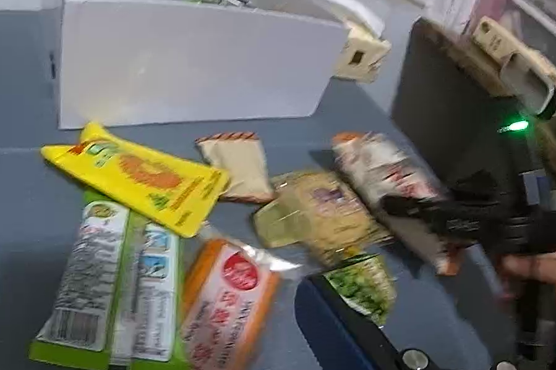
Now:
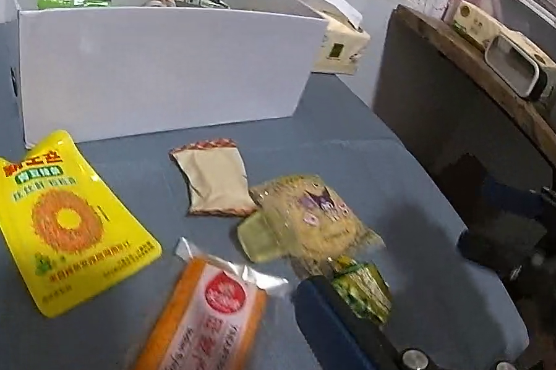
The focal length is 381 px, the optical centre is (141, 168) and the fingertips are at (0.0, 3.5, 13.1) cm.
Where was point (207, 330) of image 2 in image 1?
[222, 304]
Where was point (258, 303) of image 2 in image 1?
[271, 284]
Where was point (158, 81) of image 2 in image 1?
[189, 73]
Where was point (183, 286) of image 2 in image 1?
[202, 262]
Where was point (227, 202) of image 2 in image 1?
[247, 190]
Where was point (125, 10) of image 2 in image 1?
[162, 4]
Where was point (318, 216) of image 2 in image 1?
[331, 209]
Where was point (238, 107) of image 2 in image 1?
[260, 105]
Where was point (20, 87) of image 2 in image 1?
[59, 69]
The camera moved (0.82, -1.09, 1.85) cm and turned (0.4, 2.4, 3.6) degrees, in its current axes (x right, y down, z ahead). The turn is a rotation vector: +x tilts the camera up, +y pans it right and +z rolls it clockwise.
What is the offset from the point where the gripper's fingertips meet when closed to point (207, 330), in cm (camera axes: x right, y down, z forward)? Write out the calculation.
In image 1: (222, 304)
Lens distortion: too large to triangulate
Depth by eye ≈ 19.7 cm
Right of the camera ≈ 3.7 cm
Down from the camera ≈ 9.1 cm
Offset = (right, down, depth) − fingertips = (3.7, 9.1, 19.7) − (0.0, 3.5, 13.1) = (3.7, 5.6, 6.6) cm
Would the fingertips close on that exact spot? no
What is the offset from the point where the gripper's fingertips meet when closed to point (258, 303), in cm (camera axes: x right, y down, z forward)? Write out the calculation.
In image 1: (271, 284)
Lens distortion: too large to triangulate
Depth by eye ≈ 21.4 cm
Right of the camera ≈ 7.1 cm
Down from the camera ≈ 8.2 cm
Offset = (right, down, depth) − fingertips = (7.1, 8.2, 21.4) − (0.0, 3.5, 13.1) = (7.1, 4.7, 8.3) cm
Would the fingertips close on that exact spot? no
